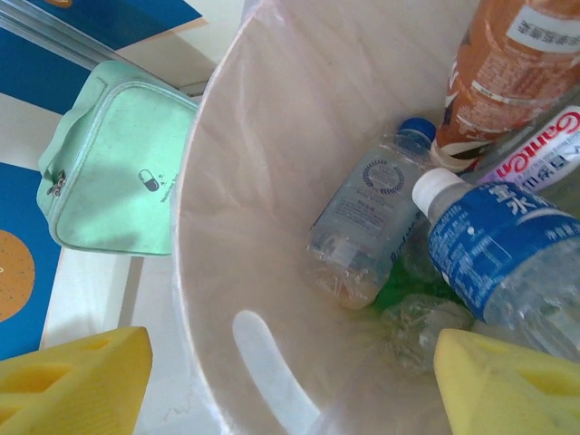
depth of the bin at (x=264, y=181)
A rough figure will do. Tell me briefly.
Estimated at 231 mm.

For this image, determine the depth of point (x=453, y=250). A rough figure will do. Answer in a sentence.
Its depth is about 177 mm.

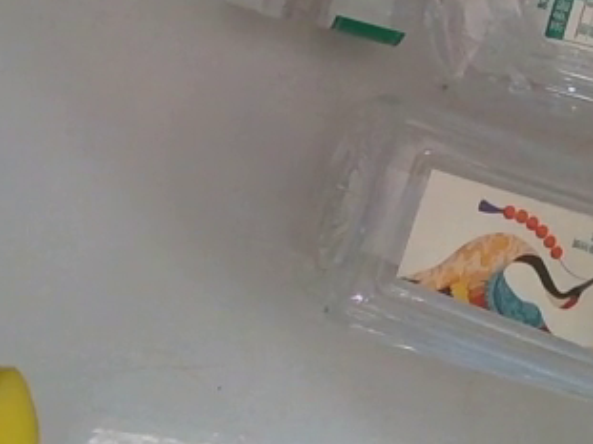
depth of point (x=222, y=191)
A rough figure will do. Tell me briefly.
Estimated at 221 mm.

For this image, determine the depth of point (x=470, y=71). A rough figure will do. Answer in a sentence.
Its depth is about 174 mm.

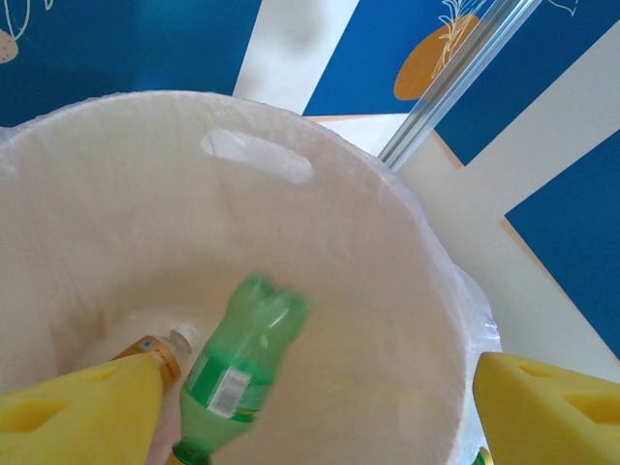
depth of the bin at (x=387, y=292)
A rough figure will do. Tell me briefly.
Estimated at 277 mm.

For this image, determine the depth of point (x=412, y=371). A rough figure will do. Answer in a sentence.
Its depth is about 246 mm.

